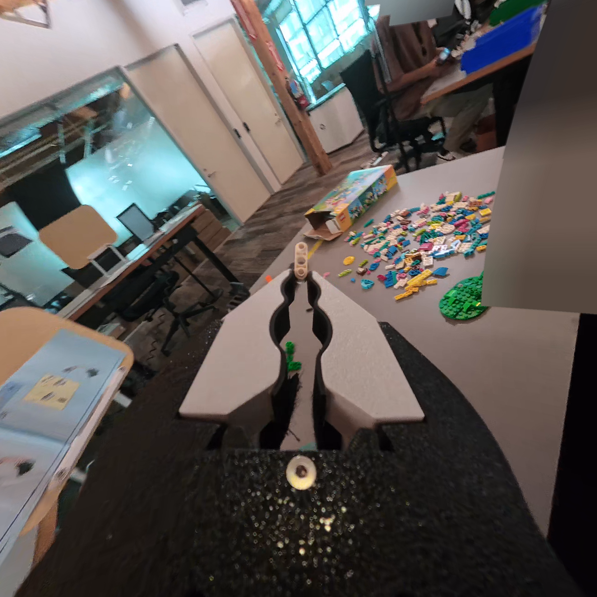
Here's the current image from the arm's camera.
[request] I'm trying to figure out if the opened Lego box @ (355, 200) or the round green baseplate build @ (462, 300) is closer to the camera. Which?
[reply] the round green baseplate build
[request] how much further back is point (45, 290) compared to the stand @ (55, 387)
[reply] 2.48 meters
[request] Let me check the distance from the opened Lego box @ (355, 200) to the round green baseplate build @ (462, 300).
[reply] 0.48 meters
[request] Please determine whether point (58, 146) is closer to the camera than point (283, 109).
[reply] yes
